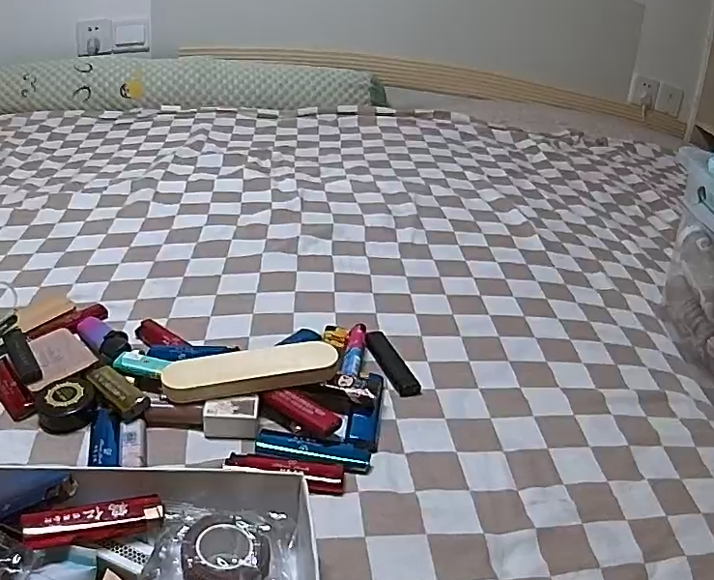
How far back from the lens is the beige oval case near column 248, row 368? I need it in centimetres. -> 43.4 cm.
Looking at this photo, what's the depth of the spot at pixel column 158, row 386? I need it in centimetres. -> 45.2 cm.
How far away does the spot at pixel column 32, row 412 sit from the point where this was shot? I need it in centimetres. -> 41.5 cm.
When you look at this picture and think about how far things are from the camera, which would you say is nearer, the spot at pixel column 357, row 80 or the spot at pixel column 8, row 475? -> The spot at pixel column 8, row 475.
Looking at this photo, what's the depth of the spot at pixel column 45, row 413? I need it in centimetres. -> 39.2 cm.
Checking: how far is the spot at pixel column 629, row 493 from my camera right now? I need it in centimetres. -> 40.6 cm.
Straight-line distance, the spot at pixel column 357, row 80 to the spot at pixel column 45, row 413? I need it in centimetres. -> 105.6 cm.
